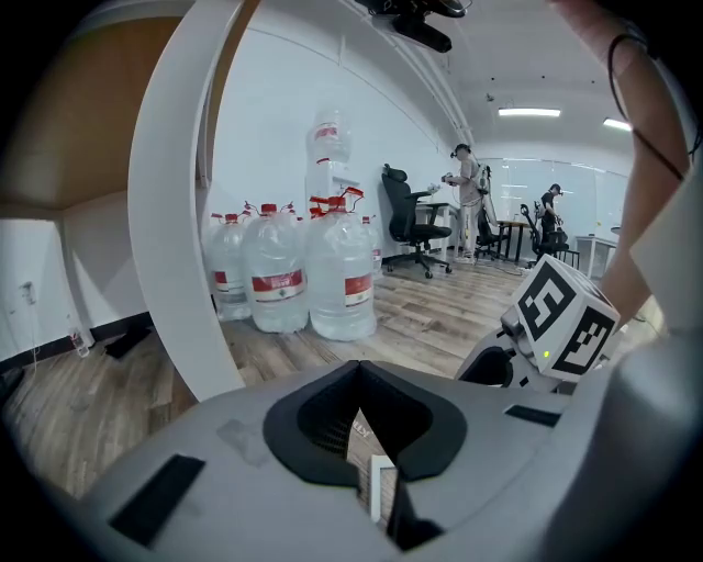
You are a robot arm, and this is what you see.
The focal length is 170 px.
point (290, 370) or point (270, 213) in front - point (290, 370)
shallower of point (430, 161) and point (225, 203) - point (225, 203)
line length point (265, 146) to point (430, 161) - 2621 mm
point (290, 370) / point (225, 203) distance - 908 mm
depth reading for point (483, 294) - 968 mm
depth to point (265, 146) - 771 mm
